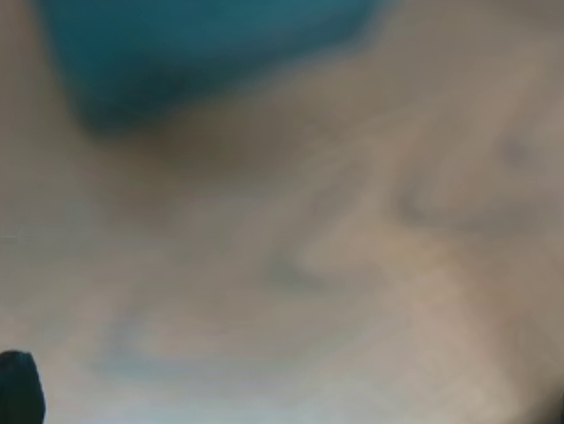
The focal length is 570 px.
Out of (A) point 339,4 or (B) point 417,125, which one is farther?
(B) point 417,125

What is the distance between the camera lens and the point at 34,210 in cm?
35.2

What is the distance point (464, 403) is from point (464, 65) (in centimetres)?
23.8

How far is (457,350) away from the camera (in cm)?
37.2

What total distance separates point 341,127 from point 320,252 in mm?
89

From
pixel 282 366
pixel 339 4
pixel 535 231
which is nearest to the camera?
pixel 339 4

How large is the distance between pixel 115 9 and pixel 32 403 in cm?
24.5

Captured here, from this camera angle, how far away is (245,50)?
327 mm

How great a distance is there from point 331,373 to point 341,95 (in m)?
0.19

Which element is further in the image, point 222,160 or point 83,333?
point 222,160

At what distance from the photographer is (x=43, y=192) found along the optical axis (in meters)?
0.35

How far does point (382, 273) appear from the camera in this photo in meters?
0.38

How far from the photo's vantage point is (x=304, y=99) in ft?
1.29

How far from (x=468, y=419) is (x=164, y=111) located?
273 mm

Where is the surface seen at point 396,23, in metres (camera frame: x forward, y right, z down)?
(0.418, 0.086, -0.141)

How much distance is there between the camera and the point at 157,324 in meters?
0.35

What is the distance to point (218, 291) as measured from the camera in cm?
35.9

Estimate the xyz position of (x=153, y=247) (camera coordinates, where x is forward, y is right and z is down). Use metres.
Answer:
(0.358, -0.079, 0.021)

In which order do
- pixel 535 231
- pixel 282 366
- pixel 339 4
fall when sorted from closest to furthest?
pixel 339 4, pixel 282 366, pixel 535 231

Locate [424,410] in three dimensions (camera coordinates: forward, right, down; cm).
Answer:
(36.1, 8.9, 12.4)

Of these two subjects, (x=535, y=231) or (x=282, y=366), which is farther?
(x=535, y=231)

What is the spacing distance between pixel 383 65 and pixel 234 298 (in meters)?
0.20

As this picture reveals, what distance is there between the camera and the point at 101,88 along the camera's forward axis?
294 millimetres
